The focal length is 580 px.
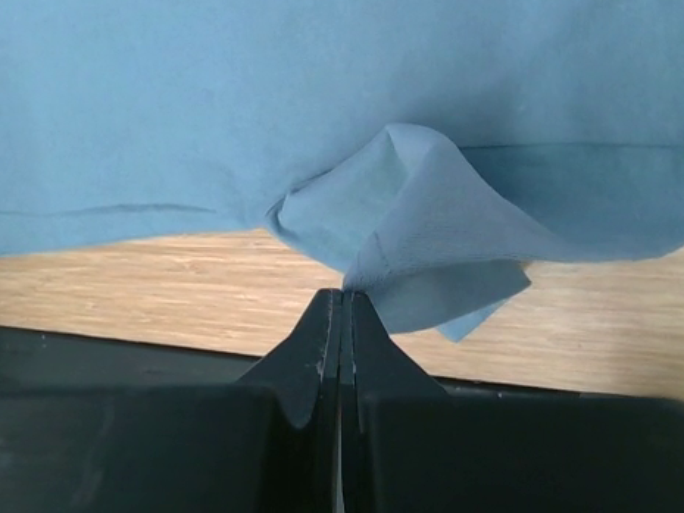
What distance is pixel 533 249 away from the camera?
215mm

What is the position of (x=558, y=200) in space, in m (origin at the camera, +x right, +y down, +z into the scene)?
(0.096, -0.025, 0.252)

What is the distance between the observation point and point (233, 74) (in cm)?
30.6

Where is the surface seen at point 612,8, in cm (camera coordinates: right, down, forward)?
(10.9, -10.0, 22.5)

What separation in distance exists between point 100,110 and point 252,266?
13.7 centimetres

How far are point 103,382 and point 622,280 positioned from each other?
0.34m

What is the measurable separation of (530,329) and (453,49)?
0.14 meters

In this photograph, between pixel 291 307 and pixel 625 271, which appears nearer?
pixel 625 271

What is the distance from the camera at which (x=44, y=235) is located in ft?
1.32

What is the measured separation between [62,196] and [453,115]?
26.8 centimetres

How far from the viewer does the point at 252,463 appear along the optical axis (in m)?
0.04

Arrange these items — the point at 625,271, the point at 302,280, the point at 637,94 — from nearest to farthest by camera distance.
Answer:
the point at 637,94 < the point at 625,271 < the point at 302,280

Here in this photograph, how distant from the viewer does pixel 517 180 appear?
258 mm

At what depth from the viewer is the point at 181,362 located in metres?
0.38

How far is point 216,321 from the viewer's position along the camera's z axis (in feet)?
1.17

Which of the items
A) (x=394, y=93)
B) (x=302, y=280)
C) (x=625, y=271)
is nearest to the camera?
(x=625, y=271)

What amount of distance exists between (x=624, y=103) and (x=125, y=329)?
327 millimetres

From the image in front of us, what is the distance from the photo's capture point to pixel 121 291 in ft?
1.26

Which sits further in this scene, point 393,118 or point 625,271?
point 393,118

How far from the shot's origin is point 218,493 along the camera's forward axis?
33 mm

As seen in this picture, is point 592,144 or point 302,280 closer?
point 592,144

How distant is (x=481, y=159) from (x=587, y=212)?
0.05m

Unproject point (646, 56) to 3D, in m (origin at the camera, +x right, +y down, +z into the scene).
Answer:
(0.123, -0.080, 0.225)
